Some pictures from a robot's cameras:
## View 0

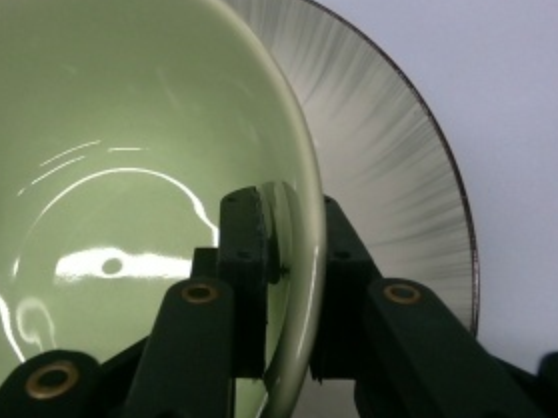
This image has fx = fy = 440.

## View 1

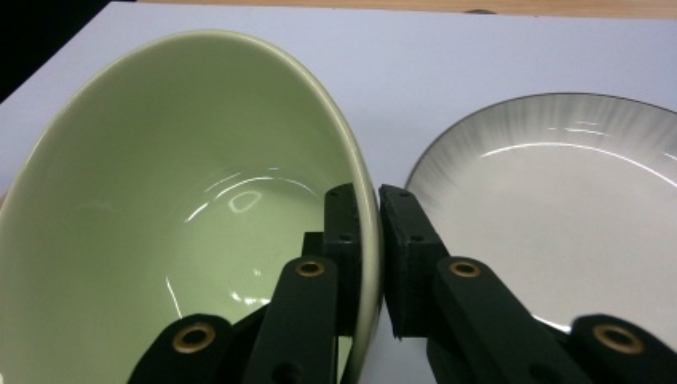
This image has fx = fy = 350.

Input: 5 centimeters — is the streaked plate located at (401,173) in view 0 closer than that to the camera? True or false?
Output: False
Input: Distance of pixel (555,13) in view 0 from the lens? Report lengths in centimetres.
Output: 14.3 centimeters
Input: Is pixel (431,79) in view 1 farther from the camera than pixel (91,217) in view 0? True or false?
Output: True
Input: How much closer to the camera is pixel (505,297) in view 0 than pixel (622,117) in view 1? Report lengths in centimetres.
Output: 7.8 centimeters
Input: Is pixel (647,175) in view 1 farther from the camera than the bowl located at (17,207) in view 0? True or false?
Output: True
